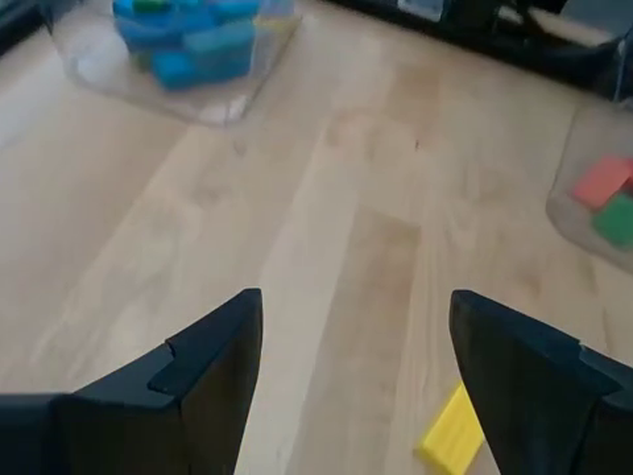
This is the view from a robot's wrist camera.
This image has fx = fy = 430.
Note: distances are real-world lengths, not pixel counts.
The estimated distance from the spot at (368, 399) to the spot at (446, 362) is 5.6 cm.
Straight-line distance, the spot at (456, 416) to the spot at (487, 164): 23.2 cm.
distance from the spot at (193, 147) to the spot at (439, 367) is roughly 22.7 cm
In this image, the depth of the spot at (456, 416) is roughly 22.2 cm.
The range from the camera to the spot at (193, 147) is 31.6 cm.
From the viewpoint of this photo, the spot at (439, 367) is 25.2 cm away.
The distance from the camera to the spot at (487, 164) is 37.4 cm.
